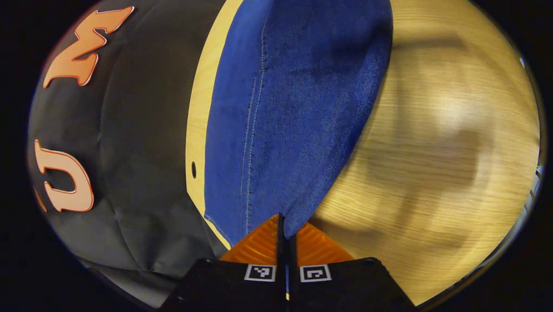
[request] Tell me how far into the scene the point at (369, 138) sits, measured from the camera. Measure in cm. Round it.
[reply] 11 centimetres
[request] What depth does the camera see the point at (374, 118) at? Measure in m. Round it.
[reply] 0.10 metres
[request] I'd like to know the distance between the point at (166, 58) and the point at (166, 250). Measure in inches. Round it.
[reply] 26 inches
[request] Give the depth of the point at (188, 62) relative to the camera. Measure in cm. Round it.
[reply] 42 centimetres
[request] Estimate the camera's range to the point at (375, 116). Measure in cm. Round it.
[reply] 10 centimetres
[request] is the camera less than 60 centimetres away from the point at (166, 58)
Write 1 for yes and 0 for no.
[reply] 1
